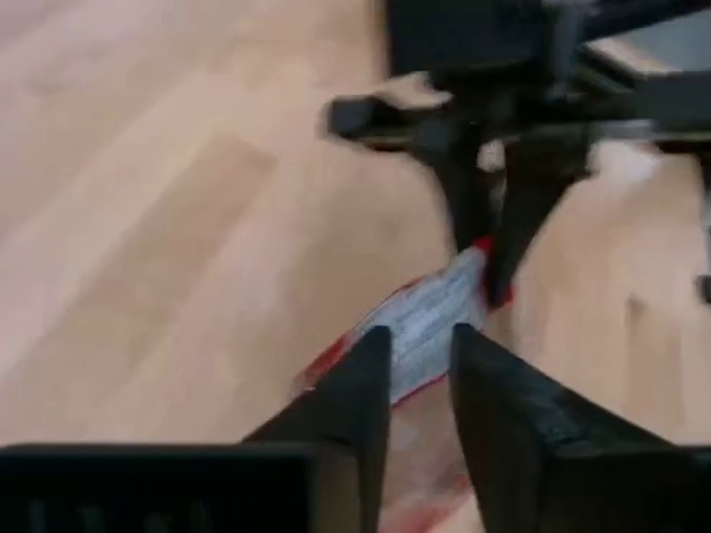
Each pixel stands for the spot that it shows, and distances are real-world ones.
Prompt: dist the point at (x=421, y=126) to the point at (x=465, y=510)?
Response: around 194 millimetres

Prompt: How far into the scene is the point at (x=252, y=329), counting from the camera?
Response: around 268 millimetres

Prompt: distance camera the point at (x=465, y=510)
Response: around 245 millimetres

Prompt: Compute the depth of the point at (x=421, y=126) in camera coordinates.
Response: around 213 millimetres

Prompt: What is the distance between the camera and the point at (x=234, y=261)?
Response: around 288 millimetres

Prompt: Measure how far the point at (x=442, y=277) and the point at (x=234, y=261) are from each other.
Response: around 143 millimetres

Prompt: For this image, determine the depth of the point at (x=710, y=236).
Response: around 452 millimetres

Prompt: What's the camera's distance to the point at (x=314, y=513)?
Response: around 37 millimetres

